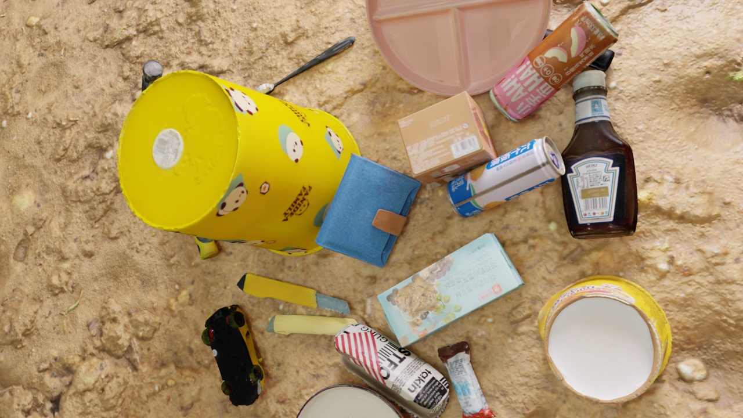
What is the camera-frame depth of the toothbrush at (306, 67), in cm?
82.5
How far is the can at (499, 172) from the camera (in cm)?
64.6
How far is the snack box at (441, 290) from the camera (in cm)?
67.7
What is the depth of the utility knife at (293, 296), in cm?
79.4
